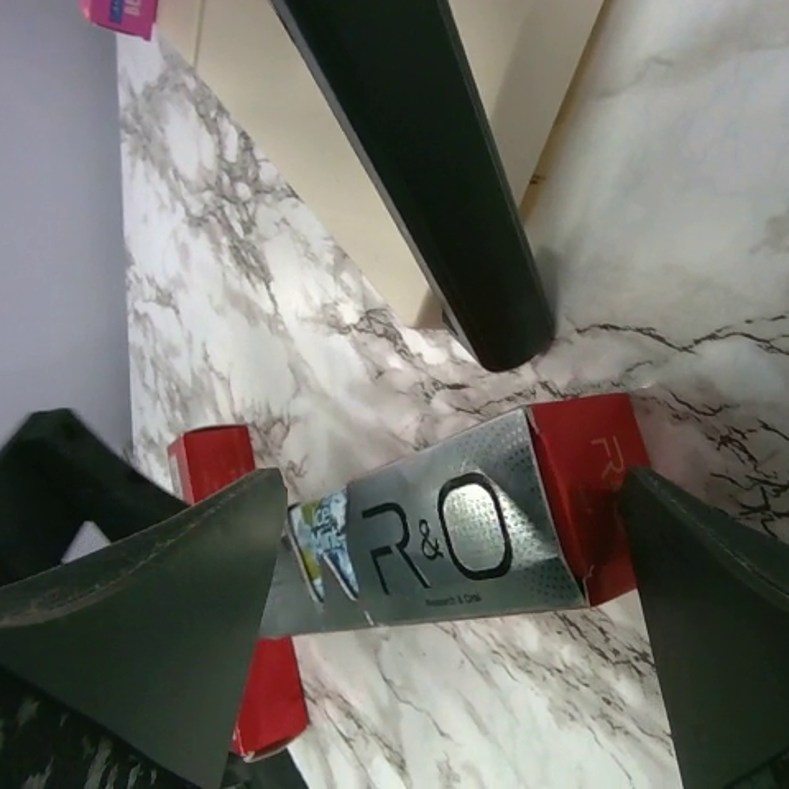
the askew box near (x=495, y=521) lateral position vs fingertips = 0.011 m right
